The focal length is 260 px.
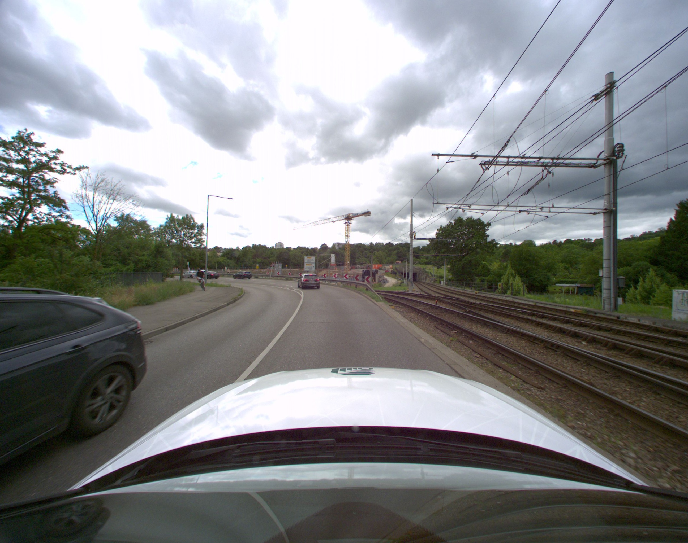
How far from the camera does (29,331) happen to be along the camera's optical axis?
3182 millimetres

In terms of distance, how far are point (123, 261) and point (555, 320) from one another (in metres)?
30.5

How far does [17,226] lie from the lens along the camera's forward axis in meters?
20.3

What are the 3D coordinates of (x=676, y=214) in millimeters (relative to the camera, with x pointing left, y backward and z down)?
(-63565, -49917, -10655)

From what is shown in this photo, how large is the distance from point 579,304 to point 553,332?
950 cm

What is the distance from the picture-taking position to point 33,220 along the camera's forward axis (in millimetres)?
20738

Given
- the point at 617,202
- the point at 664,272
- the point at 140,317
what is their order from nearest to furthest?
1. the point at 140,317
2. the point at 617,202
3. the point at 664,272

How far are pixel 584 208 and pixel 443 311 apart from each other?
25.9 ft

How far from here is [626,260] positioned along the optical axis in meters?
52.3

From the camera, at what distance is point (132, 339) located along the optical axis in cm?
296

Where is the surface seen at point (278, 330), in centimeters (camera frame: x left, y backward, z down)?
(201, -734, 171)

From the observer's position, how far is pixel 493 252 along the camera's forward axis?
7284 centimetres

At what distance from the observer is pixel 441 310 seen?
1269 cm

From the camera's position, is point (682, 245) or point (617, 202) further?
point (682, 245)

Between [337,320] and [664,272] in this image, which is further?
[664,272]

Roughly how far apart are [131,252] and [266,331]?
23.2 meters

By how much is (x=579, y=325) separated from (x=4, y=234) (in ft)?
122

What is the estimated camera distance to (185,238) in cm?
3407

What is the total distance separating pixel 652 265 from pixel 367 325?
6313cm

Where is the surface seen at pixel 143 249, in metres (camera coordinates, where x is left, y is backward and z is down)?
(20.02, -25.16, -1.97)

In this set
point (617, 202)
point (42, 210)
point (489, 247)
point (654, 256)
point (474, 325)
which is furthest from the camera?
point (489, 247)

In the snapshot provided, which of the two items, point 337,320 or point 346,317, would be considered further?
point 346,317

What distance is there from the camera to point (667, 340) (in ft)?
20.8
